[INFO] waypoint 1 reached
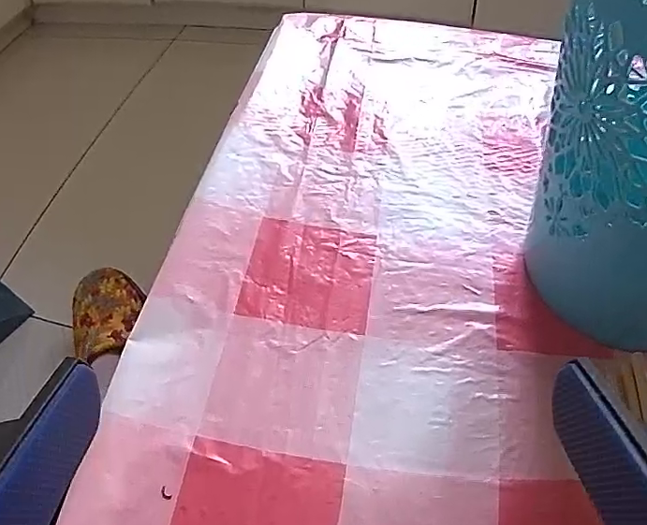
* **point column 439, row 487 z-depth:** 19 centimetres
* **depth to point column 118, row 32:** 129 centimetres
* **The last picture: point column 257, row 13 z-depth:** 121 centimetres
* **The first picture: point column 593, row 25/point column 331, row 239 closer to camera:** point column 593, row 25
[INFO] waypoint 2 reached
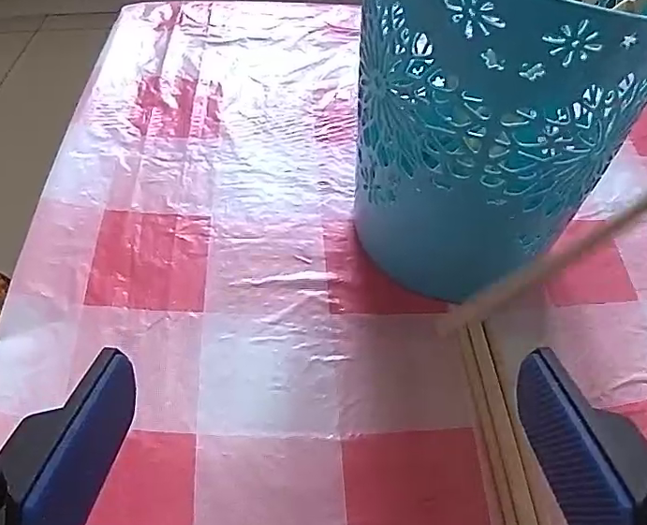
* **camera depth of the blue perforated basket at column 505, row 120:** 17 centimetres
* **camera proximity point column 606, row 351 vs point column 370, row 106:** point column 370, row 106
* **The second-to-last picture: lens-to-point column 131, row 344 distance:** 22 centimetres
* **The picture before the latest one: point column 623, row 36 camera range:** 15 centimetres
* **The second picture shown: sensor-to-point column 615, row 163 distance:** 34 centimetres
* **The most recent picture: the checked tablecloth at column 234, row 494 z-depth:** 20 centimetres
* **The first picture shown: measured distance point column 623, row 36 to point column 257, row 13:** 120 centimetres
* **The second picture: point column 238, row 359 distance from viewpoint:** 24 centimetres
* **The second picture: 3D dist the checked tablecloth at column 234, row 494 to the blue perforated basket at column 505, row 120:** 16 centimetres
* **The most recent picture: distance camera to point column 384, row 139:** 22 centimetres
